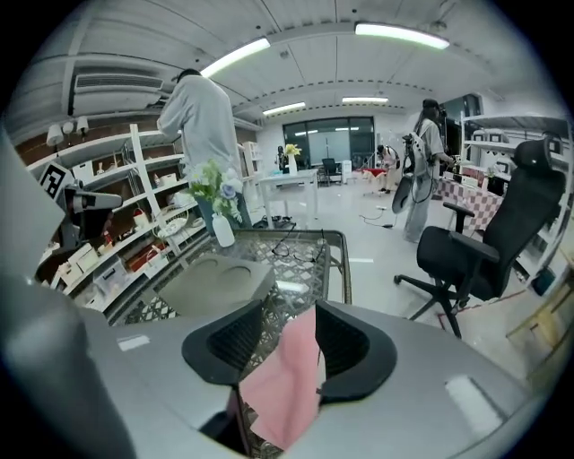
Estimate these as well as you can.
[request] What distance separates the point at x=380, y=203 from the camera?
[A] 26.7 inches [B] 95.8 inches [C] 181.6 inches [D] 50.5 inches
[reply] [B] 95.8 inches
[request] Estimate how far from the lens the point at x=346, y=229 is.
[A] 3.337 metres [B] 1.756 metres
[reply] [B] 1.756 metres
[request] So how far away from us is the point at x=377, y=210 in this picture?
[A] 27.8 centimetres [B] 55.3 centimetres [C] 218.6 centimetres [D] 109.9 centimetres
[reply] [C] 218.6 centimetres
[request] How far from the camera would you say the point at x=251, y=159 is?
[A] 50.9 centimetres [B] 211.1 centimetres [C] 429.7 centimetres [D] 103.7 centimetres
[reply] [C] 429.7 centimetres
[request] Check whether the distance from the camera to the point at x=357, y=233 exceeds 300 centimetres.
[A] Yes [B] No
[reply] [B] No
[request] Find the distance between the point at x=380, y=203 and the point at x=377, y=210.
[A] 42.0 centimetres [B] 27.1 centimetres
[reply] [A] 42.0 centimetres
